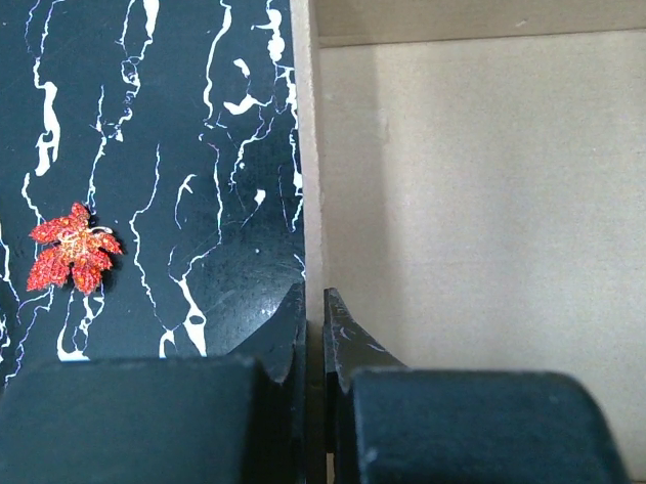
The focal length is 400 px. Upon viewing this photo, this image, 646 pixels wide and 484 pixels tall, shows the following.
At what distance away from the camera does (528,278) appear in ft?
0.55

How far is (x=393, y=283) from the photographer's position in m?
0.17

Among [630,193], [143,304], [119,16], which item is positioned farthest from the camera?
[119,16]

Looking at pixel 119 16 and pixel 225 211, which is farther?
pixel 119 16

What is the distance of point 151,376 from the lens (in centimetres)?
3.3

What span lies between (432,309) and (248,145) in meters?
0.12

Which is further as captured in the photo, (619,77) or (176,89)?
(176,89)

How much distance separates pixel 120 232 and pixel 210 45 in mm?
106

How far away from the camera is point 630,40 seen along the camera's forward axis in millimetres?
168

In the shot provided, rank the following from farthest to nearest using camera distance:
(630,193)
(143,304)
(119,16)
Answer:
(119,16), (143,304), (630,193)

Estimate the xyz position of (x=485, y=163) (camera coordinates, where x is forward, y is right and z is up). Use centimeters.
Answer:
(17.3, 7.1, 3.4)

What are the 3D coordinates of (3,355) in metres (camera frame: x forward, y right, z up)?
(0.200, -0.162, -0.058)

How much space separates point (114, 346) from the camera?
192mm

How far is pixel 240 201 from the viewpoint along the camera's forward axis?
192 mm

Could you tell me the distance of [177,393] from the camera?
0.105 ft

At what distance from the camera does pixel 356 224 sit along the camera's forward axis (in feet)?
0.58

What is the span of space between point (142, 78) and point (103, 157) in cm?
4.6

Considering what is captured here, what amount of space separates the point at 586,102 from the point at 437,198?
7.5cm

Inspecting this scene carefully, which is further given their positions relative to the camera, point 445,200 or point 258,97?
point 258,97

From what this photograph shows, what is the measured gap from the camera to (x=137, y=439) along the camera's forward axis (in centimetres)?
3.0

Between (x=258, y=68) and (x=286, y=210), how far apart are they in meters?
0.07

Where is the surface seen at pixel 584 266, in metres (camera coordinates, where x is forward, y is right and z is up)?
(0.166, 0.110, -0.010)

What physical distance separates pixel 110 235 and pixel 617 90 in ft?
0.79
